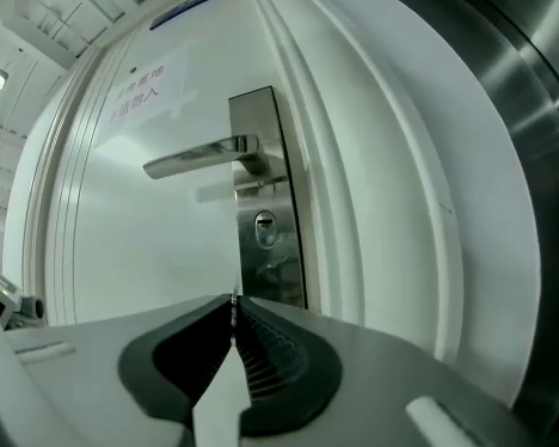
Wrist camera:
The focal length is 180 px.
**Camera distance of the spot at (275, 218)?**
19.2 centimeters.

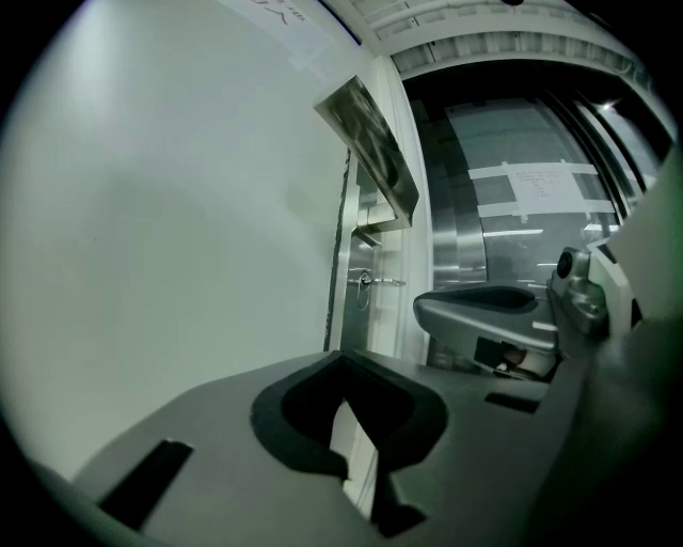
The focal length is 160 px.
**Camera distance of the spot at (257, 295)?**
8.9 centimeters.

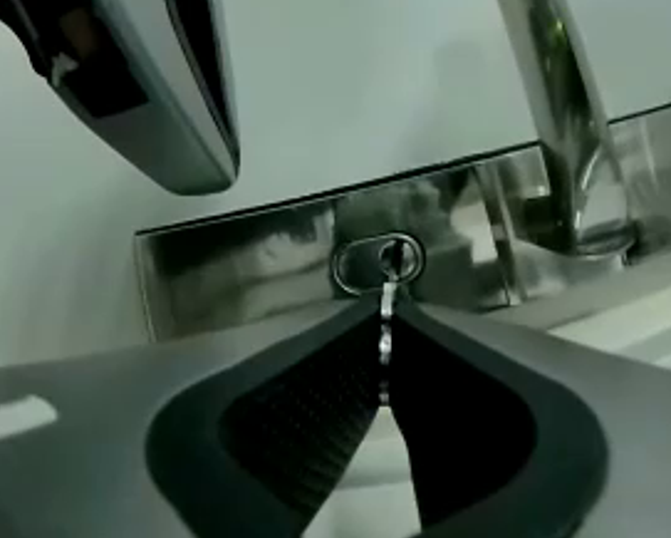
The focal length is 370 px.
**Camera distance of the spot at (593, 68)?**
13.8 centimeters.

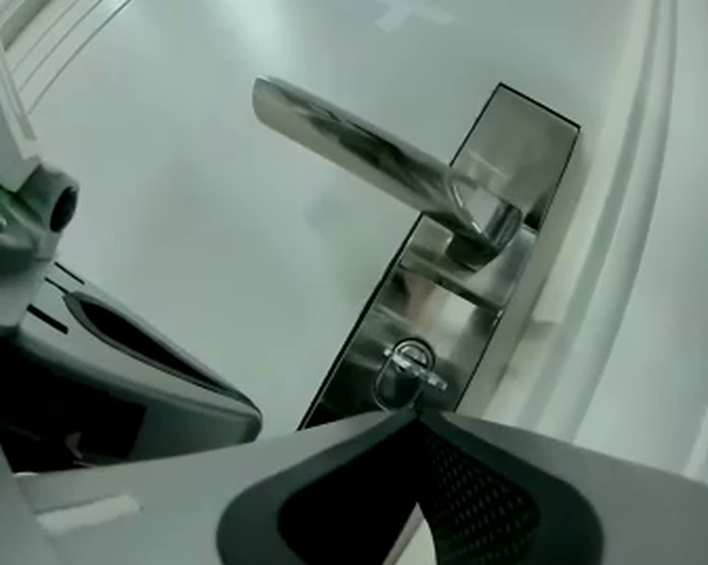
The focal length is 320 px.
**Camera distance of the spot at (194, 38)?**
23.7 centimeters.

